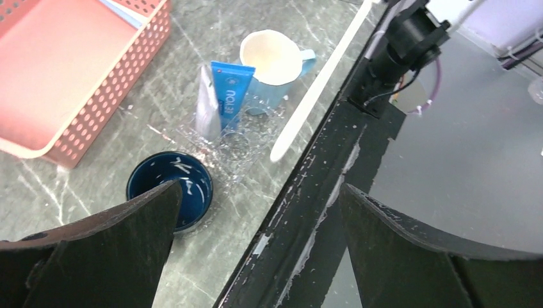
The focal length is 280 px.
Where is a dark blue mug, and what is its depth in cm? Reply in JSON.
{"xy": [170, 165], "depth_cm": 33.0}
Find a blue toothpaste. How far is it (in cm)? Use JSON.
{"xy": [232, 75], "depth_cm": 29.5}
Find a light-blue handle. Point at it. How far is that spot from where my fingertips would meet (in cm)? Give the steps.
Where the fingertips would meet: pixel (259, 188), depth ≈ 14.9 cm
Light-blue handle: pixel (308, 54), depth ≈ 38.4 cm
Ahead = object depth − fingertip depth = 38.4 − 14.9 = 23.5 cm
Right of the fingertips ≈ 5.8 cm
Down from the fingertips ≈ -15.8 cm
Straight-line distance = √(ahead² + right² + down²) = √(23.5² + 5.8² + (-15.8)²) = 28.9 cm
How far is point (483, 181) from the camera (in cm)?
51.1
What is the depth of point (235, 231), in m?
0.383
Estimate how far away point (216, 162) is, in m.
0.408
